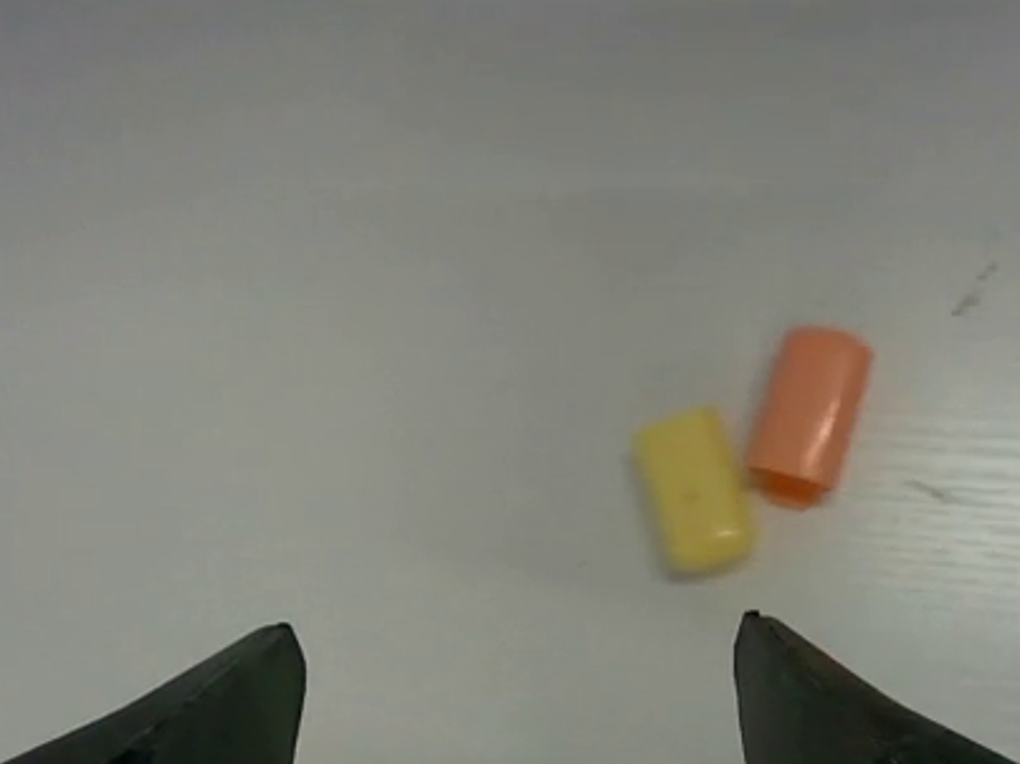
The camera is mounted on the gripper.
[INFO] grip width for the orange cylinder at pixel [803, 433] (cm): 2.3
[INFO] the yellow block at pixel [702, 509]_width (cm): 2.4
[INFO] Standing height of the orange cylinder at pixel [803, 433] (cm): 1.9
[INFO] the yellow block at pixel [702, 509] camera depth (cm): 25.5
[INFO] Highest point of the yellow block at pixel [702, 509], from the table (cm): 1.8
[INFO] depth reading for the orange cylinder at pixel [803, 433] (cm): 25.0
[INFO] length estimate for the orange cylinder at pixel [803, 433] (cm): 4.6
